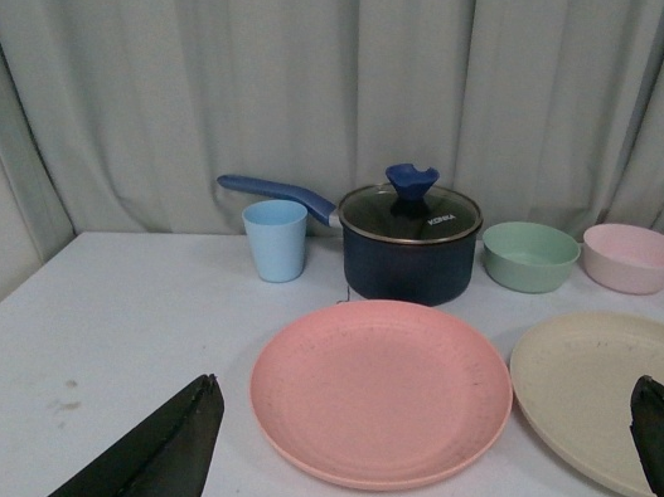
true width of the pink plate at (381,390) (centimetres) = 21.9
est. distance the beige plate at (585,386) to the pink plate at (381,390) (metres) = 0.188
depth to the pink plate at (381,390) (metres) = 0.461
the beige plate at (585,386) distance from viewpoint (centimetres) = 46.1
